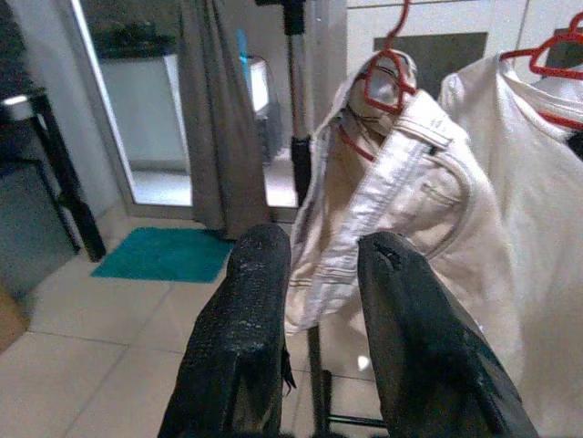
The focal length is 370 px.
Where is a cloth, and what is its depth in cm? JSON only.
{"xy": [424, 191], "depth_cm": 35.0}
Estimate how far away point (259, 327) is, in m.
0.06
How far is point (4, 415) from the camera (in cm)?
90.0
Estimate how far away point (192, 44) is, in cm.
109.1
